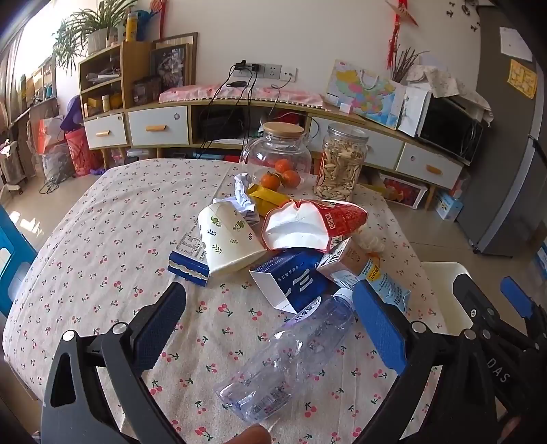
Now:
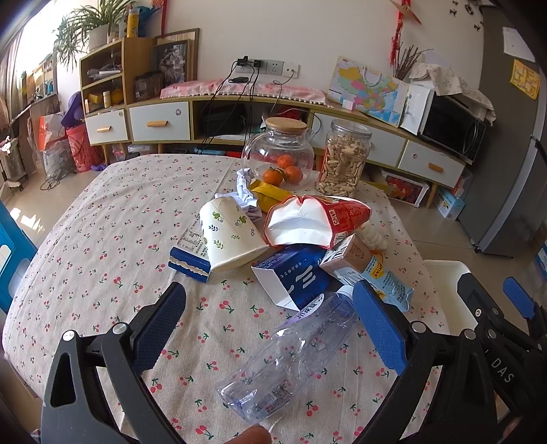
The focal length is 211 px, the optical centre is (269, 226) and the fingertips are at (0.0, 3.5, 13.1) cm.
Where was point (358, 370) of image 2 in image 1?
[355, 372]
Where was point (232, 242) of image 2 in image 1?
[230, 247]
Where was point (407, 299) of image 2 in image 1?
[404, 301]
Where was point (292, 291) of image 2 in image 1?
[290, 294]
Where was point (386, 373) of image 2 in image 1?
[384, 374]
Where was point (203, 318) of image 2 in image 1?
[202, 321]
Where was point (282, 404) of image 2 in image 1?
[280, 405]
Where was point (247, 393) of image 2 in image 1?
[245, 394]
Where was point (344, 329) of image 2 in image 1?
[341, 331]
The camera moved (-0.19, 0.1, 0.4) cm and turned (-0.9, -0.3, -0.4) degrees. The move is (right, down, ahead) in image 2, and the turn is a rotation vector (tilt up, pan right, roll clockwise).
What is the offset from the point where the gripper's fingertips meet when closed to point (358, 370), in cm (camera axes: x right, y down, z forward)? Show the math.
Same point in image 1: (355, 372)
Lens distortion: too large to triangulate
Depth by eye ~ 18.1 cm
Right of the camera ~ 10.0 cm
Down from the camera ~ 16.3 cm
From the fingertips = (right, down, depth) - fingertips = (10.0, 16.3, 18.1) - (0.0, 3.5, 13.1) = (10.0, 12.8, 5.0) cm
Is that point where the fingertips would close? no
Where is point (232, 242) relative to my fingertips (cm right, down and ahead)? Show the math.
Same point in image 1: (230, 247)
Lens distortion: small
Without the rotation = (230, 247) rotated by (0.9, 0.3, 0.4) degrees = (231, 243)
Parallax in x = 231 - 232 = -1 px, too small to triangulate
Depth by eye ~ 23.8 cm
Right of the camera = (x - centre x) * depth / focal length = (232 - 269) * 23.8 / 211 = -4.2 cm
Down from the camera = (y - centre y) * depth / focal length = (242 - 226) * 23.8 / 211 = 1.8 cm
From the fingertips = (right, down, depth) - fingertips = (-4.2, 1.8, 23.8) - (0.0, 3.5, 13.1) = (-4.2, -1.7, 10.7) cm
Is that point where the fingertips would close? no
